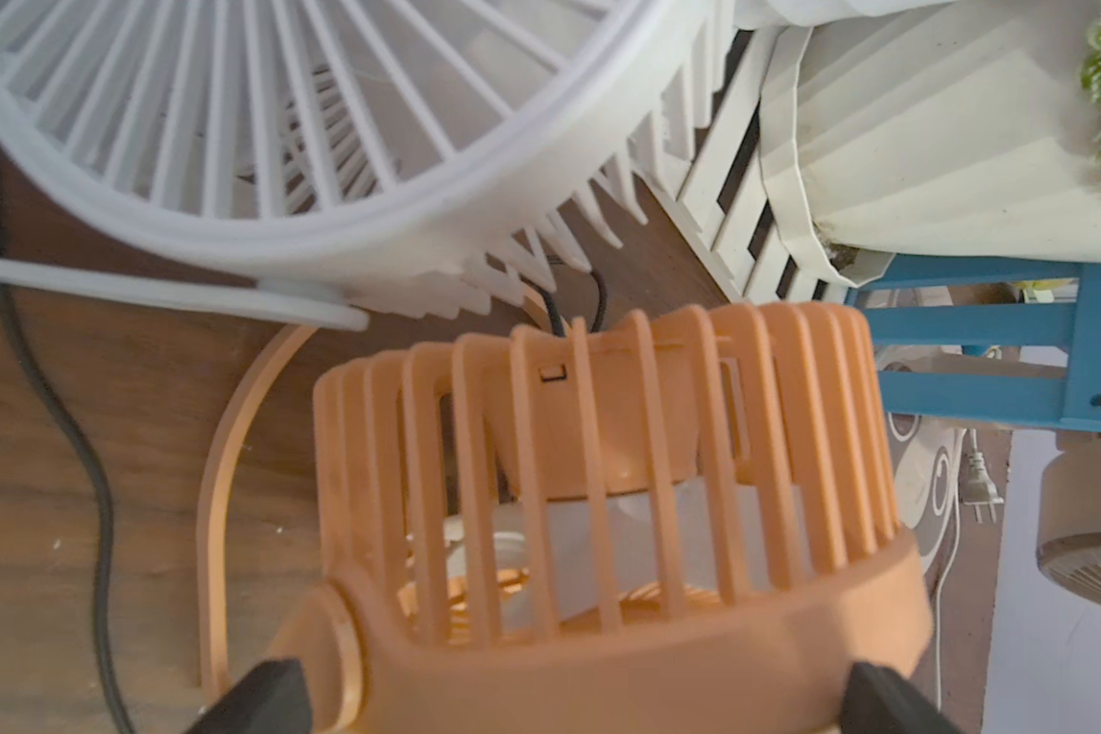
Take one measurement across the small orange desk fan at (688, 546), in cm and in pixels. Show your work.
Real size: about 9.5 cm
Endpoints: (307, 596), (898, 519)
Size in the image = sqrt((898 - 307)^2 + (596 - 519)^2) = 596 px
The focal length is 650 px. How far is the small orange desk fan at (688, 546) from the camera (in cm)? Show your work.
Distance = focal length * real size / size in the image = 650 * 9.5 / 596 = 10.4 cm
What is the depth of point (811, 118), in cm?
29.7
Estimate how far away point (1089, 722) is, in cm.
60.3
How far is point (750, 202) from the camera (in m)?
0.304
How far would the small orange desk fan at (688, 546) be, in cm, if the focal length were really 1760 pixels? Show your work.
Distance = focal length * real size / size in the image = 1760 * 9.5 / 596 = 28.1 cm
